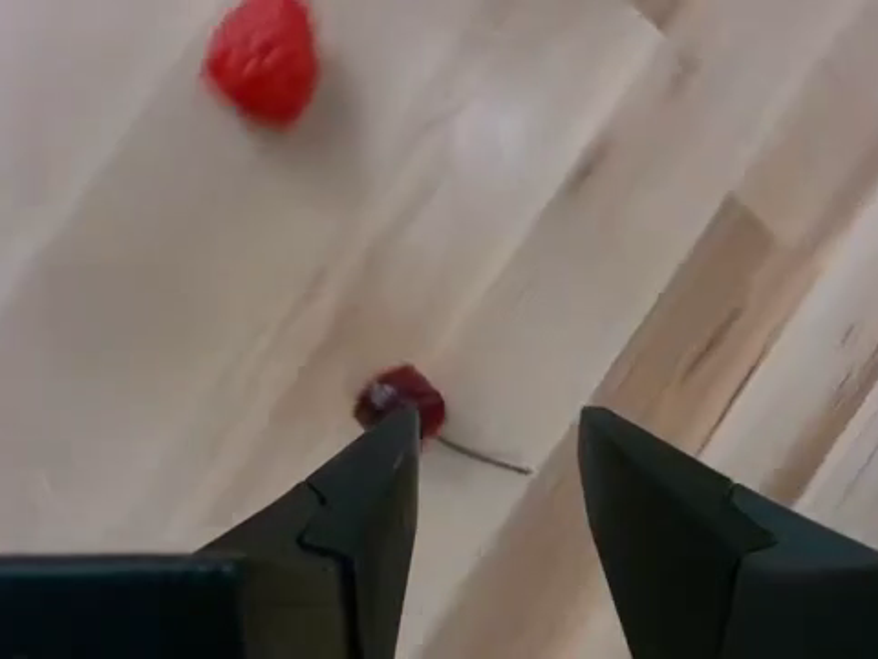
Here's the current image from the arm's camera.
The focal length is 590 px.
* **the bright red berry distance along gripper axis:** 3.5 cm.
* **lateral move to align with the bright red berry:** Left by 5.0 cm.
* **Cam view up-or-down from the gripper's centerline for the bright red berry:** Up.
